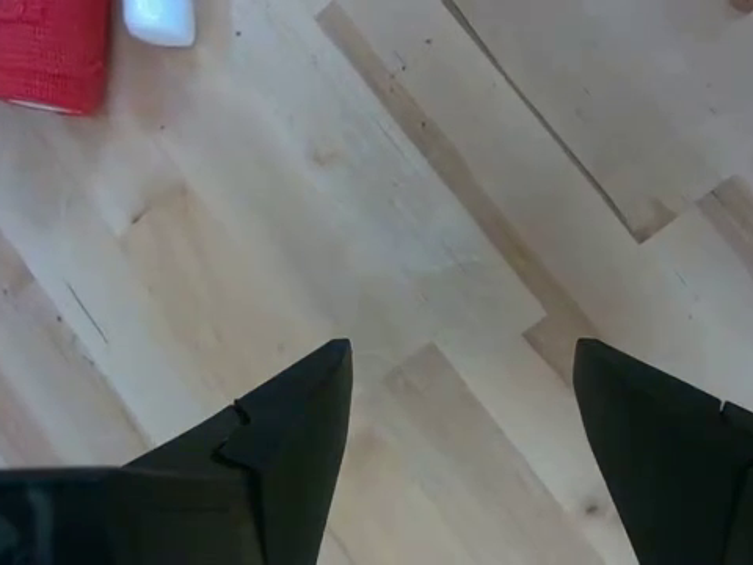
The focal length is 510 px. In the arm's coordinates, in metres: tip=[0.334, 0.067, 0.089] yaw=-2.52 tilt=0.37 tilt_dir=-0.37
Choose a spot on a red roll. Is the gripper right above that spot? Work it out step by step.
Red roll: at (44, 33)
Where the gripper would land: (504, 316)
Error right in the picture: about -0.172 m
Error up in the picture: about 0.108 m
Picture right, in the arm's axes = (cos(yaw), sin(yaw)) = (cos(-2.52), sin(-2.52)) = (-0.813, -0.582)
Picture up, in the arm's axes = (-sin(yaw), cos(yaw)) = (0.582, -0.813)
Move = error right * picture right + error up * picture up = -0.172 * (-0.813, -0.582) + 0.108 * (0.582, -0.813) = (0.203, 0.012) m
Goal = tip + move = (0.334, 0.067) + (0.203, 0.012) = (0.537, 0.079) m
Length of the move = sqrt(0.203^2 + 0.012^2) = 0.203 m
Lined up (within 0.02 m)? 0.203 >= 0.02, so no
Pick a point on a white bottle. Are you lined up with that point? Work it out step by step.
White bottle: at (173, 24)
Where the gripper would land: (504, 316)
Error right in the picture: about -0.131 m
Error up in the picture: about 0.116 m
Picture right, in the arm's axes = (cos(yaw), sin(yaw)) = (cos(-2.52), sin(-2.52)) = (-0.813, -0.582)
Picture up, in the arm's axes = (-sin(yaw), cos(yaw)) = (0.582, -0.813)
Move = error right * picture right + error up * picture up = -0.131 * (-0.813, -0.582) + 0.116 * (0.582, -0.813) = (0.174, -0.018) m
Goal = tip + move = (0.334, 0.067) + (0.174, -0.018) = (0.508, 0.049) m
Length of the move = sqrt(0.174^2 + (-0.018)^2) = 0.175 m
Lined up (within 0.02 m)? 0.175 >= 0.02, so no
